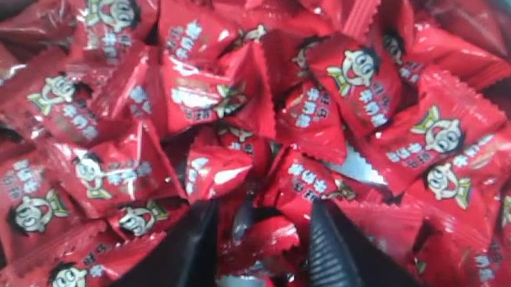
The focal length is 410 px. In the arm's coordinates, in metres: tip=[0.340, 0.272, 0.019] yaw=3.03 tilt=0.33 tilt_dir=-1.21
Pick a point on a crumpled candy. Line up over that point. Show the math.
Crumpled candy: pixel (265, 230)
Where the gripper would land: (268, 218)
Offset right in the image ~ -0.001 m
Offset up in the image ~ -0.003 m
Image right, in the arm's axes = (cos(yaw), sin(yaw)) = (cos(3.03), sin(3.03)) = (-0.994, 0.111)
Image up, in the arm's axes = (-sin(yaw), cos(yaw)) = (-0.111, -0.994)
Move = offset right * image right + offset up * image up = -0.001 * (-0.994, 0.111) + (-0.003) * (-0.111, -0.994) = (0.001, 0.003) m
Target = tip + move = (0.340, 0.272) + (0.001, 0.003) = (0.341, 0.275) m
Distance to move = sqrt(0.001**2 + 0.003**2) = 0.003 m
Already lined up (within 0.02 m)? 0.003 < 0.02, so yes
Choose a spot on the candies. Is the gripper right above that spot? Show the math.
Candies: pixel (217, 95)
Where the gripper would land: (268, 218)
Offset right in the image ~ -0.015 m
Offset up in the image ~ 0.039 m
Image right, in the arm's axes = (cos(yaw), sin(yaw)) = (cos(3.03), sin(3.03)) = (-0.994, 0.111)
Image up, in the arm's axes = (-sin(yaw), cos(yaw)) = (-0.111, -0.994)
Move = offset right * image right + offset up * image up = -0.015 * (-0.994, 0.111) + 0.039 * (-0.111, -0.994) = (0.011, -0.040) m
Target = tip + move = (0.340, 0.272) + (0.011, -0.040) = (0.351, 0.232) m
Distance to move = sqrt(0.011**2 + (-0.040)**2) = 0.041 m
Lined up (within 0.02 m)? 0.041 >= 0.02, so no
